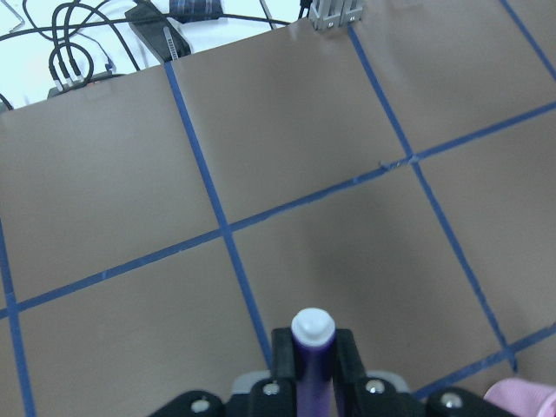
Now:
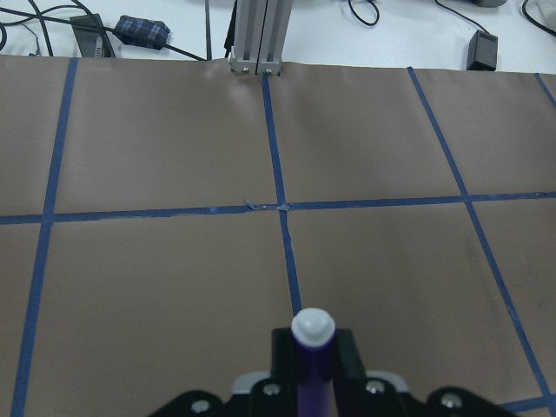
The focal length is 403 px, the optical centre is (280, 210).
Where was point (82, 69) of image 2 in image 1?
[179, 73]
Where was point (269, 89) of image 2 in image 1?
[358, 39]
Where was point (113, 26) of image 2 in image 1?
[167, 8]
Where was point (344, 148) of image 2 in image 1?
[447, 82]
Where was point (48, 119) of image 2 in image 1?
[176, 137]
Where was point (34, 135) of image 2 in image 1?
[173, 156]
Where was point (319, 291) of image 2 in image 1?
[470, 227]
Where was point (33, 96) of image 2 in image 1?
[152, 118]
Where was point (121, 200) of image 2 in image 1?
[276, 195]
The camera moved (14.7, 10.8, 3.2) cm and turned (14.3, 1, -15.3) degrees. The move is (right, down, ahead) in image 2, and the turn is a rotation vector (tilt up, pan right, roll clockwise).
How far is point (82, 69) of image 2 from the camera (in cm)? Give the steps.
Match in image 1: (179, 73)
Lens distortion: small
Without the rotation = (179, 73) rotated by (-14.3, -1, 15.3) degrees = (202, 156)
Parallax in x = 202 - 82 = 120 px
Pixels from centre = 202 - 280 = -78 px
Depth = (focal length · move right - pixels from centre · move ahead) / parallax = (403 · 14.7 - (-78) · 3.2) / 120 = (5924.1 - (-249.6)) / 120 = 6173.7 / 120 = 51.4 cm
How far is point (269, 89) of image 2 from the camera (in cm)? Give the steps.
Match in image 1: (358, 39)
Lens distortion: small
Without the rotation = (358, 39) rotated by (-14.3, -1, 15.3) degrees = (373, 171)
Parallax in x = 373 - 269 = 104 px
Pixels from centre = 373 - 280 = 93 px
Depth = (focal length · move right - pixels from centre · move ahead) / parallax = (403 · 14.7 - 93 · 3.2) / 104 = (5924.1 - 297.6) / 104 = 5626.5 / 104 = 54.1 cm
